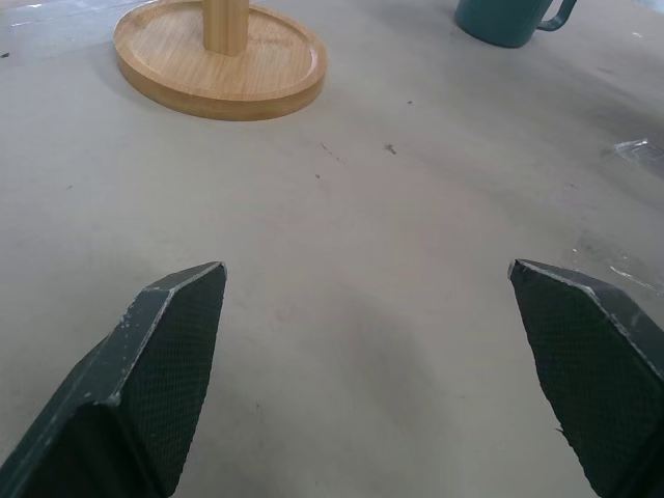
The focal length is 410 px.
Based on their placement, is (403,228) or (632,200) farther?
(632,200)

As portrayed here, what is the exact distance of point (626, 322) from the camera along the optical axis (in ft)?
0.214

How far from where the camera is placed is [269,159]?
0.664ft

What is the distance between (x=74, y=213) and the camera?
6.15 inches

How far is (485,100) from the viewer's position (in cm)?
28.5

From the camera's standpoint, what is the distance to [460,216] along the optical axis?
0.201 meters

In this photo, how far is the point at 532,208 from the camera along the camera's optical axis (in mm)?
217

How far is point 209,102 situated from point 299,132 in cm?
4.8

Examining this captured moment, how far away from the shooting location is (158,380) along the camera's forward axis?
6.5cm

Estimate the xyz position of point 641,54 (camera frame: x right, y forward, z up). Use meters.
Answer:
(0.317, 0.416, 0.202)

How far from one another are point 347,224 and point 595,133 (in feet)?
0.714

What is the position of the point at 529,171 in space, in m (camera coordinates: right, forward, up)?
(0.115, 0.238, 0.046)

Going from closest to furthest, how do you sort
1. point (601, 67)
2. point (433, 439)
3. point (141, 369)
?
point (141, 369), point (433, 439), point (601, 67)

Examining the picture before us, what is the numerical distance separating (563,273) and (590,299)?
1.5 cm

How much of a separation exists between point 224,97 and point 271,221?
80 millimetres

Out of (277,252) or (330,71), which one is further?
(330,71)

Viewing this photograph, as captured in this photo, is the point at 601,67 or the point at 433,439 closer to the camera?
the point at 433,439

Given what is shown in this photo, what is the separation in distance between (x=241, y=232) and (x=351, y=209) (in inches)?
2.05

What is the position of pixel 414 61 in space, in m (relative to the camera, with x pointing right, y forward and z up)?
(0.061, 0.304, 0.141)

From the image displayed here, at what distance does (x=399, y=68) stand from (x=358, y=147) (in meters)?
0.107

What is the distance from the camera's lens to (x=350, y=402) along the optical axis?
0.130 meters

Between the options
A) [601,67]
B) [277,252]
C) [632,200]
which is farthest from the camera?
[601,67]

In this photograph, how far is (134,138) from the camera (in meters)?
0.194
